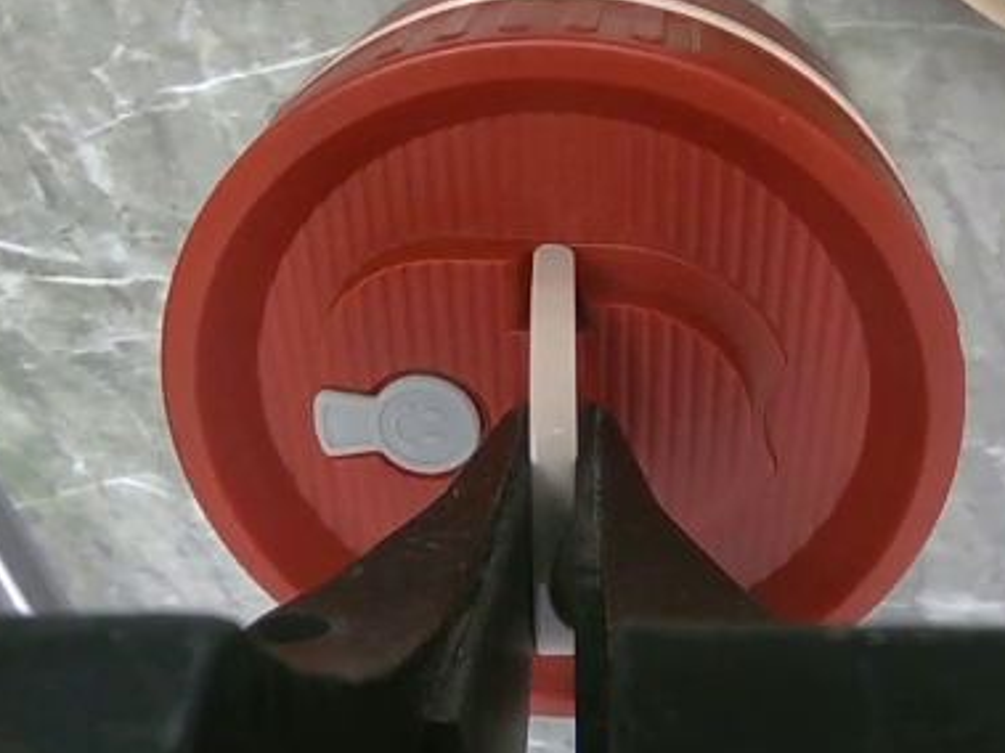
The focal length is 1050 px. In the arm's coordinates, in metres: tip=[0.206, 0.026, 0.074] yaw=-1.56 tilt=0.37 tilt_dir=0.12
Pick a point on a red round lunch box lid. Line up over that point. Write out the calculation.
Red round lunch box lid: at (603, 107)
Where the gripper would land: (586, 232)
Gap right in the picture ≈ 0.006 m
Gap up in the picture ≈ 0.046 m
Picture right, in the arm's axes = (cos(yaw), sin(yaw)) = (cos(-1.56), sin(-1.56)) = (0.011, -1.000)
Picture up, in the arm's axes = (-sin(yaw), cos(yaw)) = (1.000, 0.011)
Move = gap right * picture right + gap up * picture up = 0.006 * (0.011, -1.000) + 0.046 * (1.000, 0.011) = (0.046, -0.005) m
Target = tip + move = (0.206, 0.026) + (0.046, -0.005) = (0.252, 0.021) m
Length of the move = sqrt(0.046^2 + (-0.005)^2) = 0.046 m
Lined up before the move (within 0.02 m)? 0.046 >= 0.02, so no
